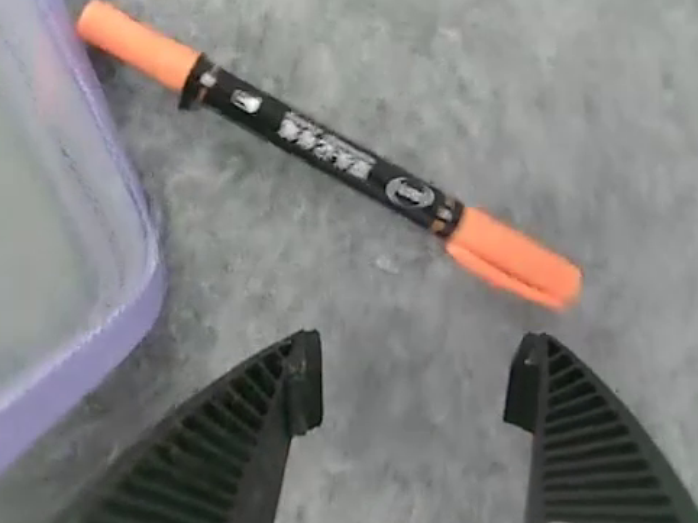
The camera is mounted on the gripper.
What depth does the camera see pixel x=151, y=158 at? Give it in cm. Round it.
About 18cm.
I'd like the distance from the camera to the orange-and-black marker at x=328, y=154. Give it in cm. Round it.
Roughly 18cm.
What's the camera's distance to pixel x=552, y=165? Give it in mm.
About 208mm from the camera.
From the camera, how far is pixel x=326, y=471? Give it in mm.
Roughly 197mm.
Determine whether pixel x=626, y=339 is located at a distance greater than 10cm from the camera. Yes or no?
Yes
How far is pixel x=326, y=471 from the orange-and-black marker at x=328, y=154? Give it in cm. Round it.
9cm or so.
